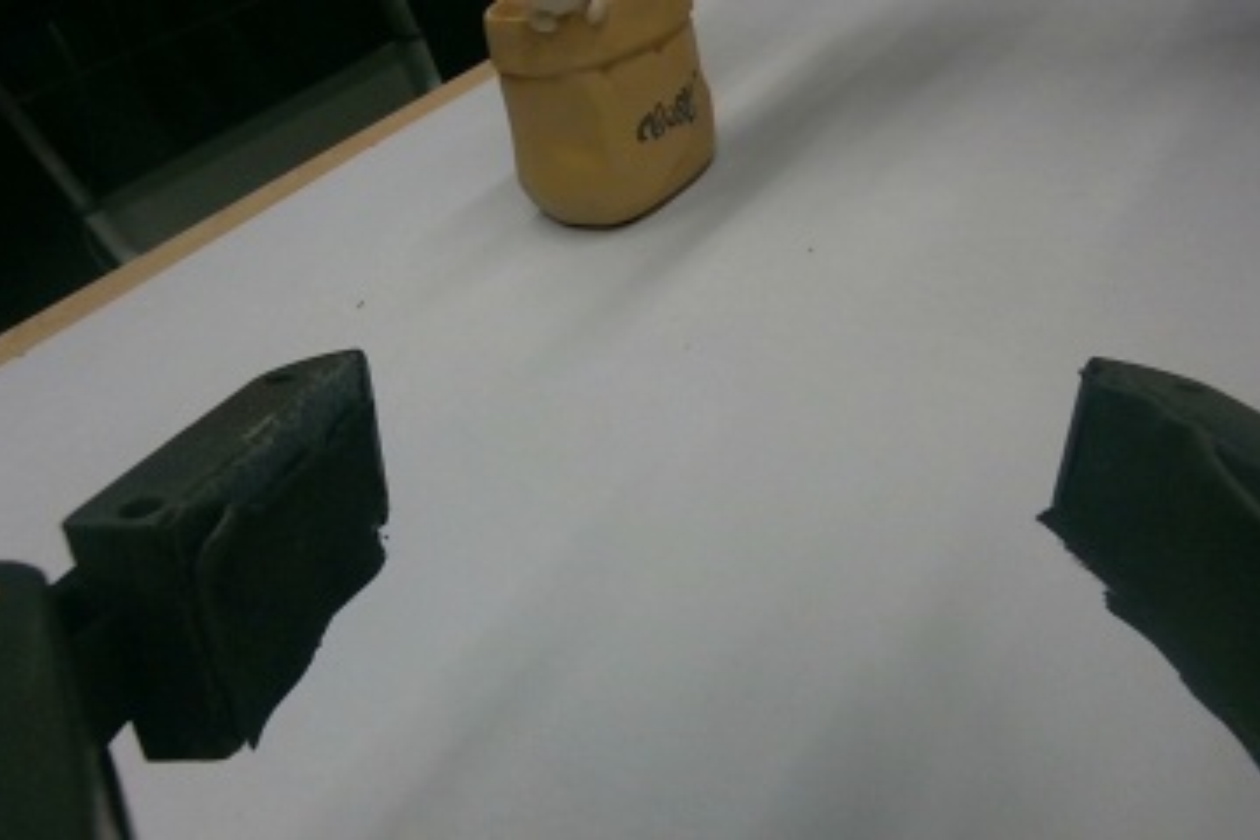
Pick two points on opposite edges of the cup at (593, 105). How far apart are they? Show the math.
Physical span ≈ 7.6 cm
Opposite edges: (513, 122), (706, 83)
Span in pixels = √((706 − 513)² + (122 − 83)²) = 197 px
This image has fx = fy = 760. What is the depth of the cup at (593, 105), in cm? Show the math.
Distance = focal length × physical span / span in pixels = 760 × 7.6 / 197 = 29.3 cm
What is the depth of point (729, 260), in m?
0.265
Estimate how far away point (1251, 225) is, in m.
0.219
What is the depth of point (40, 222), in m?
1.309
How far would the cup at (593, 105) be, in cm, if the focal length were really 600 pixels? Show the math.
Distance = focal length × physical span / span in pixels = 600 × 7.6 / 197 = 23.1 cm
